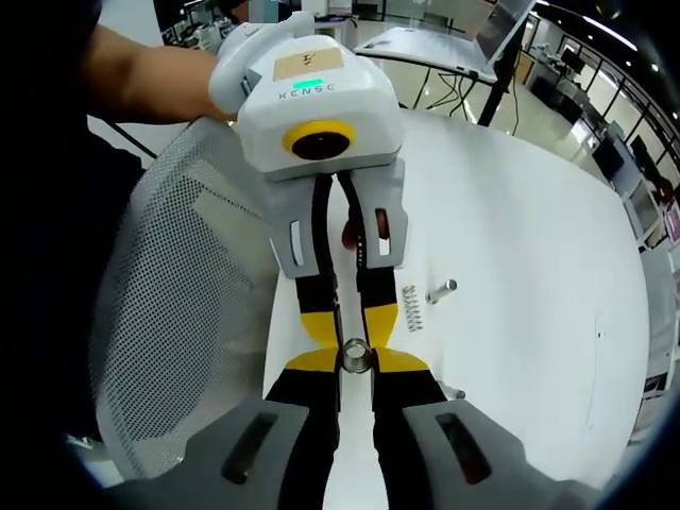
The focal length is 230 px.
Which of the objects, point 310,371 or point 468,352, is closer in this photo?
point 310,371

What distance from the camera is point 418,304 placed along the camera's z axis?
0.25m

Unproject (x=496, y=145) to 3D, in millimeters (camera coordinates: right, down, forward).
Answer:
(330, -237, 379)

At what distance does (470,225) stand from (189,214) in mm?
353

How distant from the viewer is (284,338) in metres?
0.23

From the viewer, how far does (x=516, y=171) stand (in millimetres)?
348

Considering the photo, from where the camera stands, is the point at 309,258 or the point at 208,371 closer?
the point at 309,258

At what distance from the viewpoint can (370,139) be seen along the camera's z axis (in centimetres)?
7.7

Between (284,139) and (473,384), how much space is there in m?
0.29

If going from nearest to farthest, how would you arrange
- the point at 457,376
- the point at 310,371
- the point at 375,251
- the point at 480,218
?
the point at 310,371 → the point at 375,251 → the point at 457,376 → the point at 480,218

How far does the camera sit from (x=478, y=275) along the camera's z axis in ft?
0.85

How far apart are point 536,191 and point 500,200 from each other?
129mm

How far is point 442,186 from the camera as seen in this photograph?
320mm

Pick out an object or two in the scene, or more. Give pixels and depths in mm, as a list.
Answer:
- table (510, 235): 286 mm
- pin (440, 289): 213 mm

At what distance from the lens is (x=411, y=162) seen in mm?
341

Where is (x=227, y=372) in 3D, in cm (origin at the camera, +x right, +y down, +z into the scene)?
(-14.7, 14.8, 21.8)

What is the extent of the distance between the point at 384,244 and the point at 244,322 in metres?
0.23

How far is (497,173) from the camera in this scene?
340mm
